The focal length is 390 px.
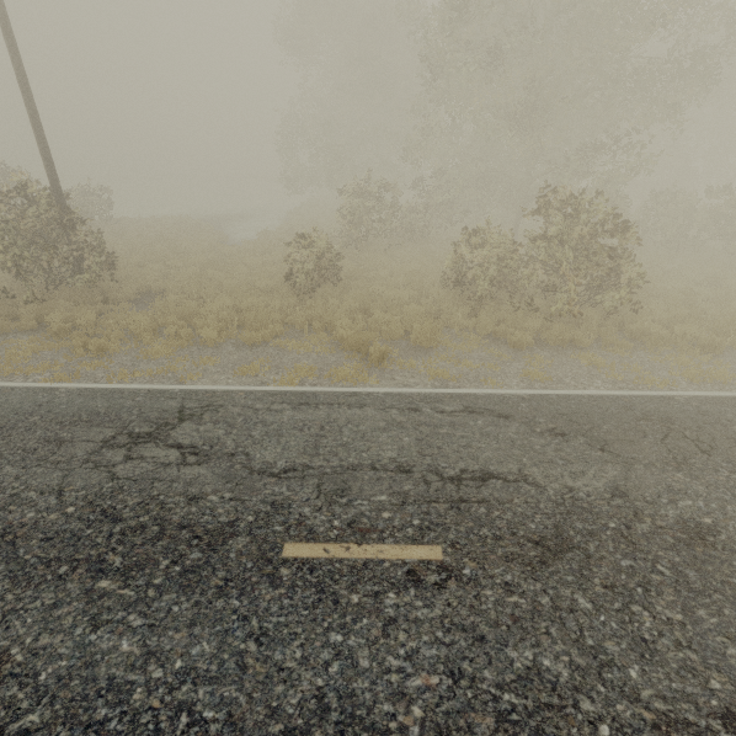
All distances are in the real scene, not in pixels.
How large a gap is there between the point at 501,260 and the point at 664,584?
361 inches

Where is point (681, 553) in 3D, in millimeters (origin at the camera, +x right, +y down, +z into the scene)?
(3468, 2053, 4386)

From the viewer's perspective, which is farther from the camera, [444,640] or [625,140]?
[625,140]

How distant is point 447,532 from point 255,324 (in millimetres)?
7670

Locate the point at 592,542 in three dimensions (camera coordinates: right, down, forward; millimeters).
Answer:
(2555, 1983, 4501)

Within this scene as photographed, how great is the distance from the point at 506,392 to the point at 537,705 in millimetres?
5121

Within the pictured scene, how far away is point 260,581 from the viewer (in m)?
4.05

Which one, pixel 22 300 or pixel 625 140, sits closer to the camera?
pixel 22 300

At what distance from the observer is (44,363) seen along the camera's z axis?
8.45m

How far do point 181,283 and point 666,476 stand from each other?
14.3 meters

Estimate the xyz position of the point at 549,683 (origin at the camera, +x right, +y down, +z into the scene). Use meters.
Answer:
(1.52, 2.64, 3.30)

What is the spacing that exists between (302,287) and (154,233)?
14.3 metres

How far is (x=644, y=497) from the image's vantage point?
16.8 ft

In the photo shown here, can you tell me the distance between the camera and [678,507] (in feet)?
16.3

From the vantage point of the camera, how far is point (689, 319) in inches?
426

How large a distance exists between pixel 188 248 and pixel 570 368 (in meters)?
17.2

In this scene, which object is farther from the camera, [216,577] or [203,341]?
[203,341]

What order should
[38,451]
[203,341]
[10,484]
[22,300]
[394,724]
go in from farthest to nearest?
[22,300] > [203,341] > [38,451] > [10,484] > [394,724]

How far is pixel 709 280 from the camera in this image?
14.0 metres

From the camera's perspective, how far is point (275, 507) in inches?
193

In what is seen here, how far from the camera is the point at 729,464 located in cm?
569

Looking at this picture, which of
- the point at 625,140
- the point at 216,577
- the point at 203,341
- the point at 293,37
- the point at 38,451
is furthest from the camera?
the point at 625,140

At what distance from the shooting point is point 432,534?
4.57 meters
